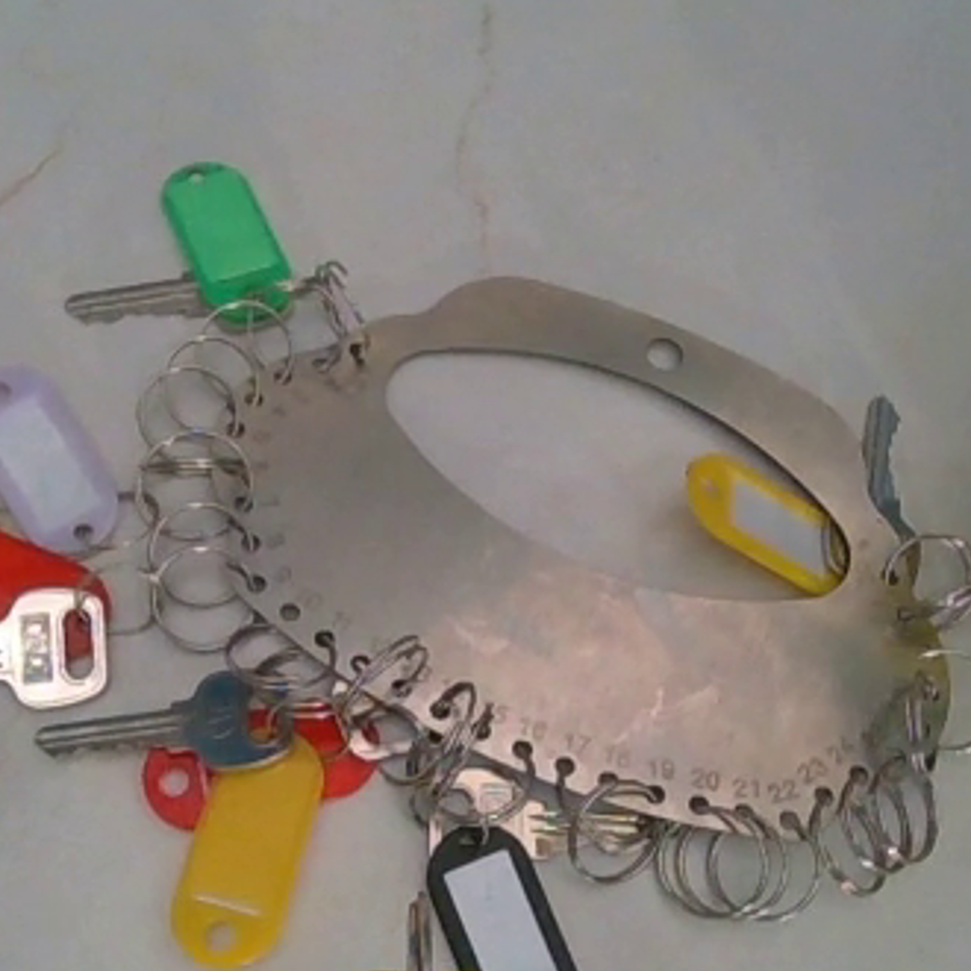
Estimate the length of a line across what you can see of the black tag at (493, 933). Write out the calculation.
Physical size: about 2.2 cm
Opposite edges: (452, 951), (552, 909)
Apparent size = sqrt((552 - 452)^2 + (951 - 909)^2) = 108 px
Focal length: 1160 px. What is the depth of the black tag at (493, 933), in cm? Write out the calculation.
Distance = focal length * physical size / apparent size = 1160 * 2.2 / 108 = 23.6 cm
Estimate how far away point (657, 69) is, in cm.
31.5
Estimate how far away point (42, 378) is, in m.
0.264
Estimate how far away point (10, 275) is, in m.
0.274
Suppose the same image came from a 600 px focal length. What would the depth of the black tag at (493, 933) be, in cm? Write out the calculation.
Distance = focal length * physical size / apparent size = 600 * 2.2 / 108 = 12.2 cm
